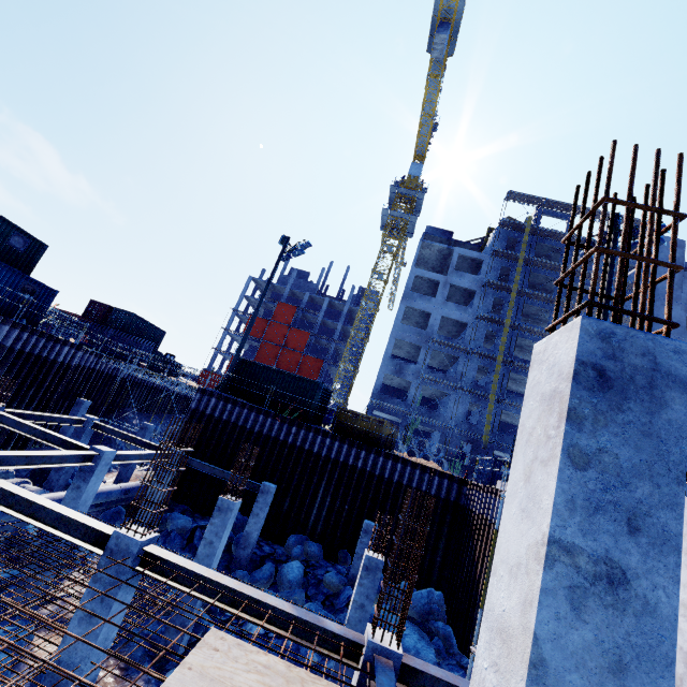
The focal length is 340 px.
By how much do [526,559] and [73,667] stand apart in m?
8.15

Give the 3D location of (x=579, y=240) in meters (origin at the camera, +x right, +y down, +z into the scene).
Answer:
(1.78, -0.77, 2.59)

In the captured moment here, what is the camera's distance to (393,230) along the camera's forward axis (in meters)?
55.8

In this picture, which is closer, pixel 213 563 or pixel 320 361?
pixel 213 563

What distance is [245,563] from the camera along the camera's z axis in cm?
1505

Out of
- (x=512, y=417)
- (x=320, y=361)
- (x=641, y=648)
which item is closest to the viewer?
(x=641, y=648)

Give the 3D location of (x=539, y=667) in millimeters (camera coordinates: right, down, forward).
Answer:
(892, 1473, 1563)

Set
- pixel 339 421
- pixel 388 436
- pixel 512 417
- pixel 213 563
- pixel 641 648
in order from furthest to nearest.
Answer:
1. pixel 512 417
2. pixel 339 421
3. pixel 388 436
4. pixel 213 563
5. pixel 641 648

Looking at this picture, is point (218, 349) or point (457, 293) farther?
point (218, 349)

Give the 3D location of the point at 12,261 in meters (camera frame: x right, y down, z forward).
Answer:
(-19.79, -4.91, 20.53)

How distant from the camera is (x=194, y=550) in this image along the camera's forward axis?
15750 millimetres

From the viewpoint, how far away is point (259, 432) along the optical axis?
756 inches

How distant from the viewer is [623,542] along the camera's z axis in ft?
5.55

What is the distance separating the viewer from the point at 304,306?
65.1 m

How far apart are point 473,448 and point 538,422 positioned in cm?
3433

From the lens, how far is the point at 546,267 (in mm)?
37688

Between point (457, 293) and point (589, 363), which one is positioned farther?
point (457, 293)

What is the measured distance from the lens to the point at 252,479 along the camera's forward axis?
18500mm

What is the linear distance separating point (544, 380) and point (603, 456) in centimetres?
58

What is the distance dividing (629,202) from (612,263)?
13.9m

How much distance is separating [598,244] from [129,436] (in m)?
20.2

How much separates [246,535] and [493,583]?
1594 centimetres

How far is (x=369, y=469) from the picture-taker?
18.2 meters
